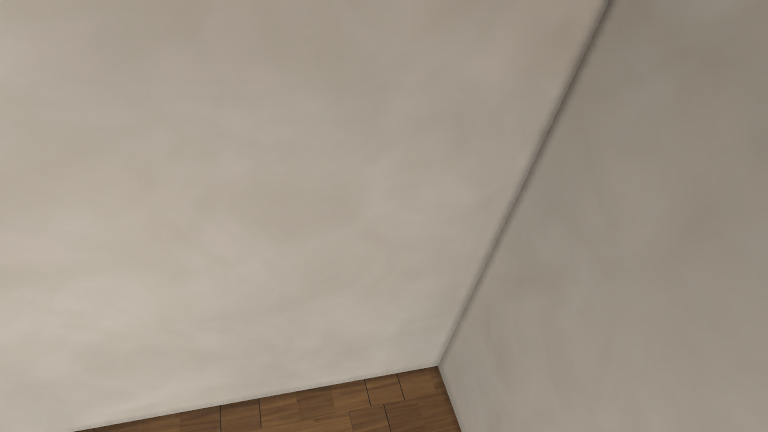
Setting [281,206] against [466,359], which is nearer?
[281,206]

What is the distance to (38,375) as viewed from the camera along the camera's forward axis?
1763 mm

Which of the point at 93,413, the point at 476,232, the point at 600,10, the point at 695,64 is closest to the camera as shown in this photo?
the point at 695,64

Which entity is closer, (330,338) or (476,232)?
(476,232)

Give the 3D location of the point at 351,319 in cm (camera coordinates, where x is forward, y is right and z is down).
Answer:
(205.0, -14.0, 44.7)

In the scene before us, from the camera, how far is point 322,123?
4.258ft

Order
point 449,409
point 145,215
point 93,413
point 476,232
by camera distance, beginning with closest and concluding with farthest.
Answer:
point 145,215 → point 476,232 → point 93,413 → point 449,409

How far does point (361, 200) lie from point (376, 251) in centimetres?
28.2

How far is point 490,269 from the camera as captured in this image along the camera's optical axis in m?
1.975

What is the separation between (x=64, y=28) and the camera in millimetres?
972

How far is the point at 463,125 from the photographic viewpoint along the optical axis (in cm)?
143.4

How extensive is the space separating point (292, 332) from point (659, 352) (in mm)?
1358

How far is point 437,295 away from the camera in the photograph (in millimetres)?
2093

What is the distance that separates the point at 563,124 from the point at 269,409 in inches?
73.25

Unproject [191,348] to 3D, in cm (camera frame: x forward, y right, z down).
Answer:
(189.4, -76.9, 52.9)

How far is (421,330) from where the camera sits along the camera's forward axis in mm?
2284

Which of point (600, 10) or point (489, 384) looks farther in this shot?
point (489, 384)

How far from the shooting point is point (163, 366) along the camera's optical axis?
193.4cm

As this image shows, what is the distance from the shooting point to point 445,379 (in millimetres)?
2530

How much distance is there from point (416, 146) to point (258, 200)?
506 mm

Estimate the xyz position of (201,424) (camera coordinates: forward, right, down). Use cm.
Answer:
(221.8, -85.3, 97.5)

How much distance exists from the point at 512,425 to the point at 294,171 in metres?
1.344

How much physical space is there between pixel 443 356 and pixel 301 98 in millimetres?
1760
